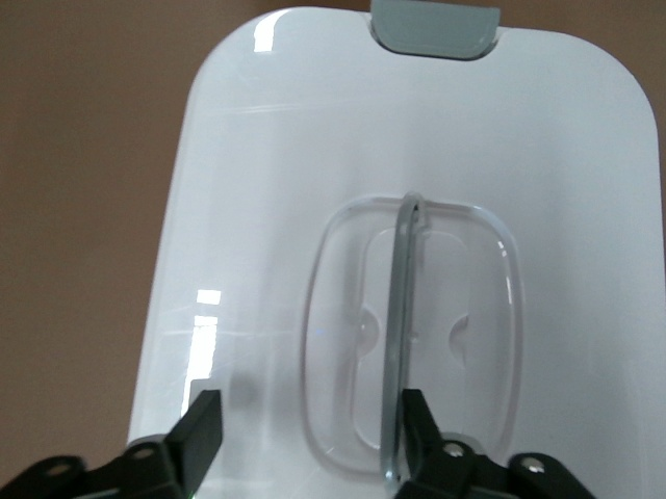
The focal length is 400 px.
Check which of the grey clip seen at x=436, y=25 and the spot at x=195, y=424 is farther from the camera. grey clip seen at x=436, y=25
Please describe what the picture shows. A black two-jawed gripper is positioned over a glossy white, round-cornered surface with a grey piece at its top edge and a clear plastic item resting on it, all against a brown background.
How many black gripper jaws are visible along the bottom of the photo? Two black gripper jaws are visible.
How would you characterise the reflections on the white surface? The glossy white surface shows bright reflections of light on its left side.
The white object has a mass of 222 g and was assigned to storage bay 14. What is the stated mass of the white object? 222 g
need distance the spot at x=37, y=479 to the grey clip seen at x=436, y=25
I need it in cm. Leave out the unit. 26.4
